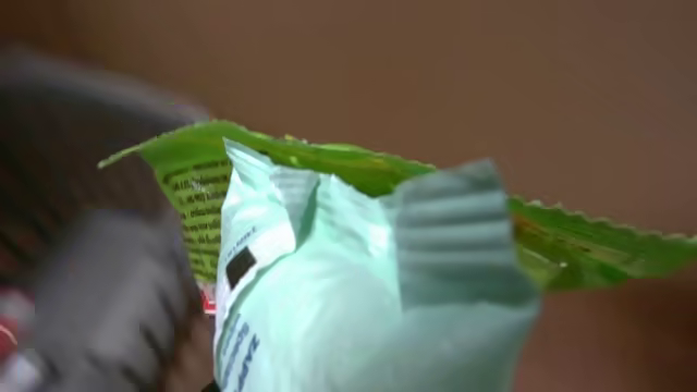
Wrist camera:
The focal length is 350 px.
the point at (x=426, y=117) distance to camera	41 centimeters.
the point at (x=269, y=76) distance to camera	44 centimeters.
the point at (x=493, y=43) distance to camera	36 centimeters.
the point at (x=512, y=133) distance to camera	39 centimeters.
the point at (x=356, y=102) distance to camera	42 centimeters.
